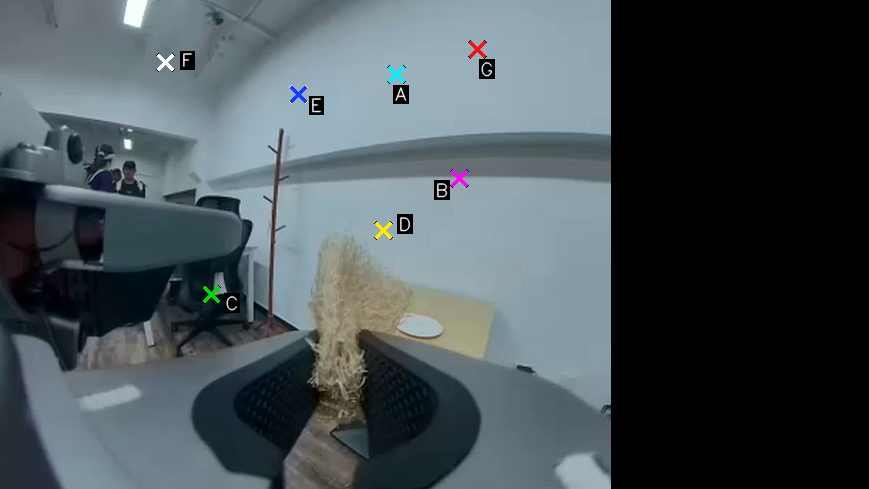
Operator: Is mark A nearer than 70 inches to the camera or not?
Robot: yep
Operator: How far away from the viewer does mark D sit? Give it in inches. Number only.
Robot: 46.9
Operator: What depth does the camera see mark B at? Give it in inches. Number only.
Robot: 33.3
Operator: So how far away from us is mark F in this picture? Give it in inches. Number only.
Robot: 96.5
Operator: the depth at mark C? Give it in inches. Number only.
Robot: 57.4
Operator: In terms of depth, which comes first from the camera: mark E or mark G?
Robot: mark G
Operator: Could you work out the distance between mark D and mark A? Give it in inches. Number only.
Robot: 35.2
